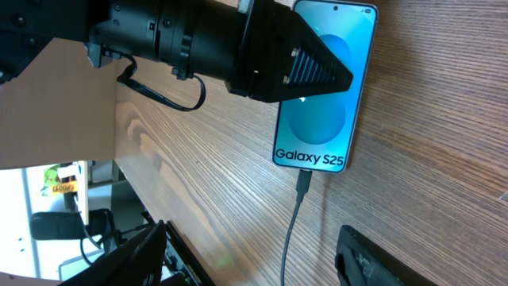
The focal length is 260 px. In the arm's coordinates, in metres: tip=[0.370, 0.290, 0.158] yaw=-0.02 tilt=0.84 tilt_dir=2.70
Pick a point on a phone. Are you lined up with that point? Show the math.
Phone: at (316, 119)
Where the gripper would land if it went straight down: (397, 168)
Error right in the image: about -0.050 m
Error up in the image: about 0.039 m
Image right, in the arm's axes = (cos(yaw), sin(yaw)) = (cos(-0.02), sin(-0.02)) = (1.000, -0.020)
Image up, in the arm's axes = (-sin(yaw), cos(yaw)) = (0.020, 1.000)
Move = error right * image right + error up * image up = -0.050 * (1.000, -0.020) + 0.039 * (0.020, 1.000) = (-0.049, 0.040) m
Target = tip + move = (0.370, 0.290) + (-0.049, 0.040) = (0.321, 0.330) m
Length of the move = sqrt((-0.049)^2 + 0.040^2) = 0.063 m
Lined up (within 0.02 m)? 0.063 >= 0.02, so no
